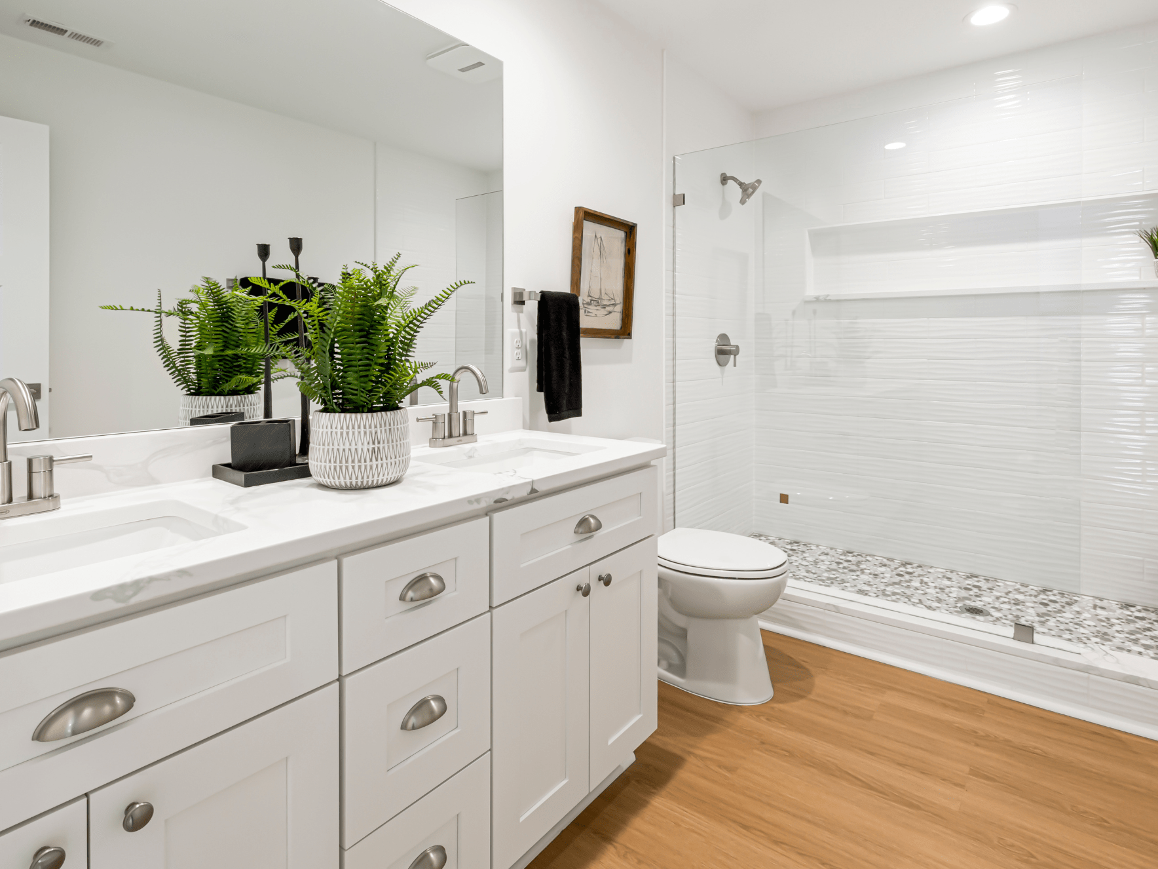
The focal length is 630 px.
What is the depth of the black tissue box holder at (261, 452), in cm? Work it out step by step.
Edge pixels: (212, 468), (309, 468)
Actual size ≈ 19.3 cm
Size in pixels = 309 − 212 = 97 px
Distance = focal length × actual size / size in pixels = 630 × 19.3 / 97 = 125.4 cm
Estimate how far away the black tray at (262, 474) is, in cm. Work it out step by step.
Edge pixels: (212, 476), (310, 473)
Actual size ≈ 19.2 cm
Size in pixels = √((310 − 212)² + (476 − 473)²) = 98 px
Distance = focal length × actual size / size in pixels = 630 × 19.2 / 98 = 123.4 cm
